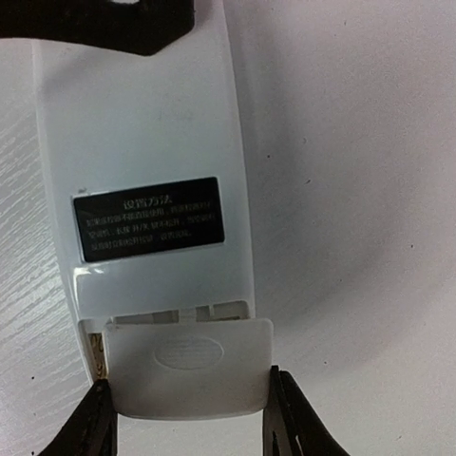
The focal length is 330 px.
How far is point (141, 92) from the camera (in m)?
0.075
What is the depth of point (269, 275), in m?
0.107
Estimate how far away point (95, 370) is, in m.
0.092
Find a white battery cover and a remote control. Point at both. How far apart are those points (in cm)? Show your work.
White battery cover: pixel (190, 365), depth ≈ 8.7 cm
Remote control: pixel (142, 142), depth ≈ 7.8 cm
Gap in the image plane ≈ 6.1 cm
Depth gap = 8.7 - 7.8 = 0.9 cm
Straight-line distance = sqrt(gap in the image plane^2 + depth gap^2) = sqrt(6.1^2 + 0.9^2) = 6.2 cm
